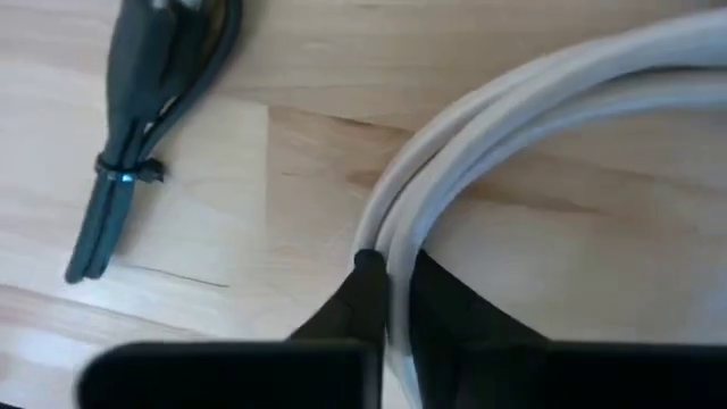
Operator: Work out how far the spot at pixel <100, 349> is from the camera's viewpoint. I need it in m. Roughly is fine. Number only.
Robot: 0.14
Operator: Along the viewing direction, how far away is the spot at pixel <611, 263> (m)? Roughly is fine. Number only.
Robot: 0.10
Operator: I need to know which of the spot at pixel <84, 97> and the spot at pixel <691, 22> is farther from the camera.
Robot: spot at pixel <84, 97>
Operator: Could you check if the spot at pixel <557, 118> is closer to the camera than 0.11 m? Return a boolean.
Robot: true
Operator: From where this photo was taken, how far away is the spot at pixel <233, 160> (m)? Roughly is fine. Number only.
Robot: 0.10
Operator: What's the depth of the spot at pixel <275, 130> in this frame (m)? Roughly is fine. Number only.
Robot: 0.09
